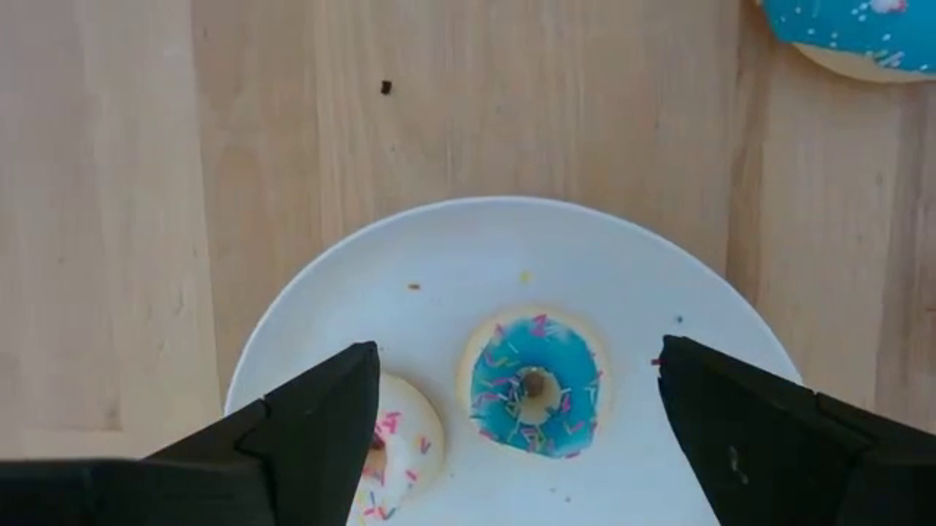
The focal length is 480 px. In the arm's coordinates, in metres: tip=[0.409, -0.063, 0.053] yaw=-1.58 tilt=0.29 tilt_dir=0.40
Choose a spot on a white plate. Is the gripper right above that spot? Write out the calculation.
White plate: at (495, 253)
Going straight down, the gripper lands at: (519, 323)
Gap right in the image ~ -0.008 m
Gap up in the image ~ 0.020 m
Image right, in the arm's axes = (cos(yaw), sin(yaw)) = (cos(-1.58), sin(-1.58)) = (-0.009, -1.000)
Image up, in the arm's axes = (-sin(yaw), cos(yaw)) = (1.000, -0.009)
Move = gap right * image right + gap up * image up = -0.008 * (-0.009, -1.000) + 0.020 * (1.000, -0.009) = (0.020, 0.008) m
Goal = tip + move = (0.409, -0.063) + (0.020, 0.008) = (0.429, -0.055) m
Length of the move = sqrt(0.020**2 + 0.008**2) = 0.022 m
Lined up (within 0.02 m)? 0.022 >= 0.02, so no
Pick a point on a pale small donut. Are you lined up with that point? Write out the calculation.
Pale small donut: at (404, 465)
Going straight down, the gripper lands at: (519, 323)
Gap right in the image ~ -0.037 m
Gap up in the image ~ -0.048 m
Image right, in the arm's axes = (cos(yaw), sin(yaw)) = (cos(-1.58), sin(-1.58)) = (-0.009, -1.000)
Image up, in the arm's axes = (-sin(yaw), cos(yaw)) = (1.000, -0.009)
Move = gap right * image right + gap up * image up = -0.037 * (-0.009, -1.000) + (-0.048) * (1.000, -0.009) = (-0.048, 0.037) m
Goal = tip + move = (0.409, -0.063) + (-0.048, 0.037) = (0.361, -0.026) m
Length of the move = sqrt((-0.048)**2 + 0.037**2) = 0.061 m
Lined up (within 0.02 m)? 0.061 >= 0.02, so no
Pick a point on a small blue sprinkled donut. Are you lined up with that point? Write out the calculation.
Small blue sprinkled donut: at (531, 382)
Going straight down, the gripper lands at: (519, 323)
Gap right in the image ~ 0.004 m
Gap up in the image ~ -0.021 m
Image right, in the arm's axes = (cos(yaw), sin(yaw)) = (cos(-1.58), sin(-1.58)) = (-0.009, -1.000)
Image up, in the arm's axes = (-sin(yaw), cos(yaw)) = (1.000, -0.009)
Move = gap right * image right + gap up * image up = 0.004 * (-0.009, -1.000) + (-0.021) * (1.000, -0.009) = (-0.021, -0.004) m
Goal = tip + move = (0.409, -0.063) + (-0.021, -0.004) = (0.388, -0.067) m
Length of the move = sqrt((-0.021)**2 + (-0.004)**2) = 0.021 m
Lined up (within 0.02 m)? 0.021 >= 0.02, so no
